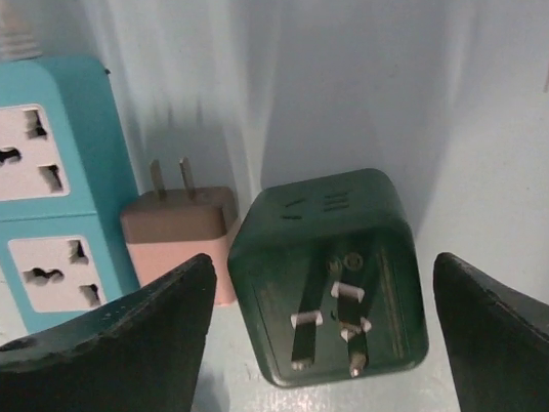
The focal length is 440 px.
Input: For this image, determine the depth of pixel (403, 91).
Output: Its depth is about 16.3 cm.
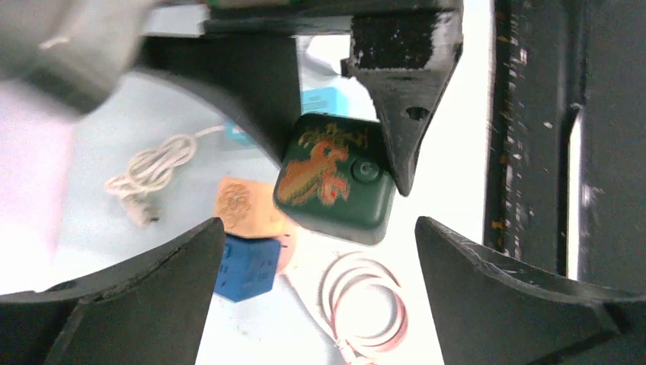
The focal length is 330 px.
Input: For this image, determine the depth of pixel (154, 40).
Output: Its depth is about 10.0 cm.
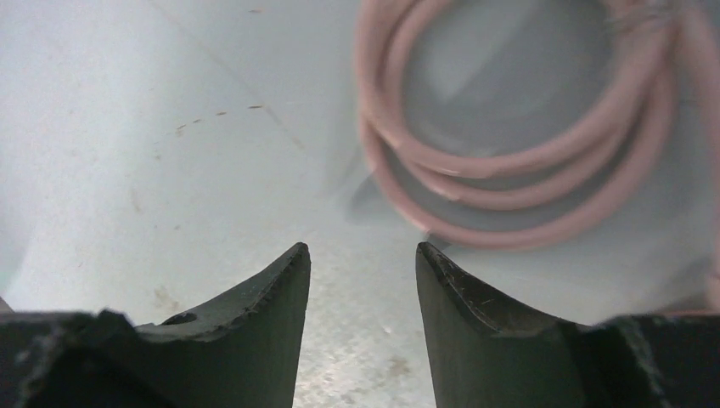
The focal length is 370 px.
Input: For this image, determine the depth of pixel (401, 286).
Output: Its depth is about 16.1 cm.
